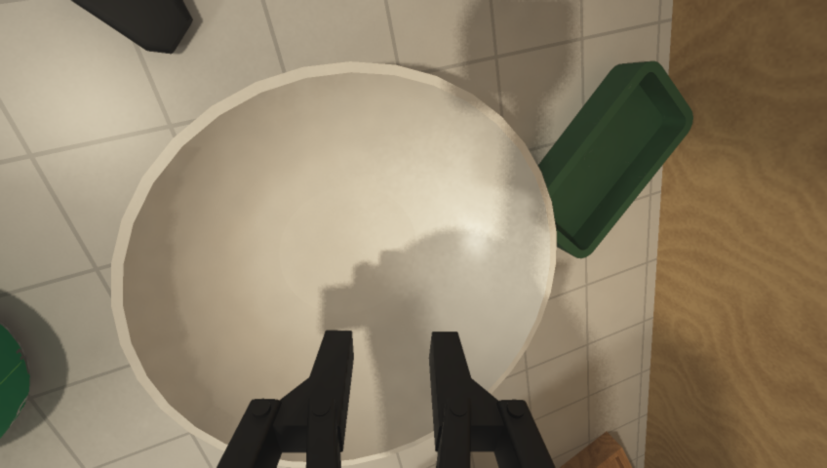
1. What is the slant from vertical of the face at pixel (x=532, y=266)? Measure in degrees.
17 deg
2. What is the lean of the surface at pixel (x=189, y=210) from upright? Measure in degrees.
38 deg
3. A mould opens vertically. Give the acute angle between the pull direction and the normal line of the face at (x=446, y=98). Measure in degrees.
74 deg
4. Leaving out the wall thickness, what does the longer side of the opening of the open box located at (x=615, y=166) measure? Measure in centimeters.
8.6 cm
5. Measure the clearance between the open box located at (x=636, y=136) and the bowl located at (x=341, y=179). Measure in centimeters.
2.0 cm
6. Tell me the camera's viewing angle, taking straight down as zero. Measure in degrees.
26 deg
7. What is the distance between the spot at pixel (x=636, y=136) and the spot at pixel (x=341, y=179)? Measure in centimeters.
16.2 cm
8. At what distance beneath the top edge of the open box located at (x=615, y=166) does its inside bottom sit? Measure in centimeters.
1.4 cm
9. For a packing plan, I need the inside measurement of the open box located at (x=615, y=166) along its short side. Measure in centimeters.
4.1 cm
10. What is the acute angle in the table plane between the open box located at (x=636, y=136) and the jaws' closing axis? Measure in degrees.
54 deg
